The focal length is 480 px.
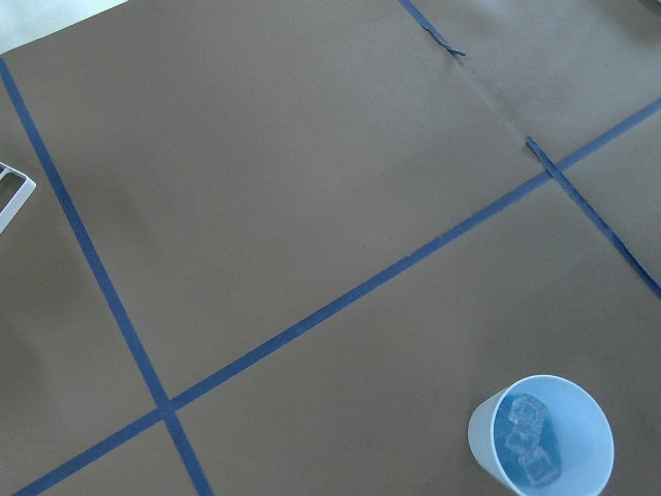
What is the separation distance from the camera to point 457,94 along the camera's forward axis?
0.53m

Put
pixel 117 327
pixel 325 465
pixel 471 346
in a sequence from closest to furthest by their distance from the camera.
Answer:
1. pixel 325 465
2. pixel 117 327
3. pixel 471 346

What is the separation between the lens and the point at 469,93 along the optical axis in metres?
0.53

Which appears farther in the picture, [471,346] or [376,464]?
[471,346]

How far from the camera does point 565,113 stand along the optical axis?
53.4cm

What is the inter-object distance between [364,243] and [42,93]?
33.6cm

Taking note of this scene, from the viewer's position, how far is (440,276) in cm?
40.2

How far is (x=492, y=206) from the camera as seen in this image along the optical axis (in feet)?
1.48

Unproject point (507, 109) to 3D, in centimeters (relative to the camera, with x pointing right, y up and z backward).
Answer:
(19.3, 15.5, -52.6)

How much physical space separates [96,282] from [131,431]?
116mm

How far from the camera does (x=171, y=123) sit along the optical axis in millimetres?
454

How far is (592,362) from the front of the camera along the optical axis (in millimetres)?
377

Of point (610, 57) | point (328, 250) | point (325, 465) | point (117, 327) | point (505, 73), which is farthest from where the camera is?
point (610, 57)

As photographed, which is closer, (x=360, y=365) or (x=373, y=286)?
(x=360, y=365)

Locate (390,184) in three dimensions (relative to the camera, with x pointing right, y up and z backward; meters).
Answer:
(0.056, 0.062, -0.449)

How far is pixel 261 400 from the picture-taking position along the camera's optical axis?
0.33 meters

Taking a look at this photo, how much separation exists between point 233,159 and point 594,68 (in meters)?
0.45

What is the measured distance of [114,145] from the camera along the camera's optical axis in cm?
43.2

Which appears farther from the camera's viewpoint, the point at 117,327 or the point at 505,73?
the point at 505,73

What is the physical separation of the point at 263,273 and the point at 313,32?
322mm

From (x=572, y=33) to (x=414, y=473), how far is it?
22.56 inches

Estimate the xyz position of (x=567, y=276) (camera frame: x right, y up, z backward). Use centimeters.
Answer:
(20.6, -2.2, -41.8)

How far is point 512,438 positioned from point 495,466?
3.3cm
